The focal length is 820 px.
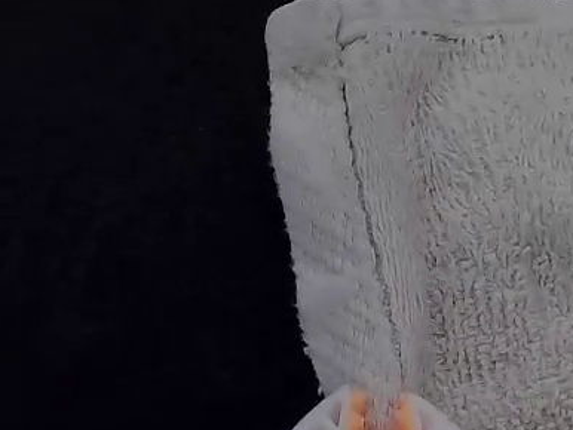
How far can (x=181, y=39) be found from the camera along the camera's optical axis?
150mm

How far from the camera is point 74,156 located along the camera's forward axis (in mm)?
143

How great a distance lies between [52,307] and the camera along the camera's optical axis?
13.1 cm

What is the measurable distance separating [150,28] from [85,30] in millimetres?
14

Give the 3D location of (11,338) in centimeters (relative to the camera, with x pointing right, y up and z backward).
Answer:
(-4.7, -2.0, -12.9)

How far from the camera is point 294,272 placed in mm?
128

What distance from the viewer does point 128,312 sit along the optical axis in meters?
0.130

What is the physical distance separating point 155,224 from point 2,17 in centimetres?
6.2

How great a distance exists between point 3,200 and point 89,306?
0.028 metres

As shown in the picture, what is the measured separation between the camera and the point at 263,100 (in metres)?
0.143

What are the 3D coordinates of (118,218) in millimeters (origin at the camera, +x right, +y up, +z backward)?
(-29, 0, -137)

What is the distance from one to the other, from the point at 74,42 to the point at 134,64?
0.048 feet

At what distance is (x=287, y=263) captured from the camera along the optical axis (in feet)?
0.426

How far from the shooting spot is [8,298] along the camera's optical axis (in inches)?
5.20

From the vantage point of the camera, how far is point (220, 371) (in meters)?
0.125

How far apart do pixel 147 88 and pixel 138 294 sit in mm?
40

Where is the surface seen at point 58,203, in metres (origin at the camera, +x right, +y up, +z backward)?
(-0.041, 0.002, -0.139)
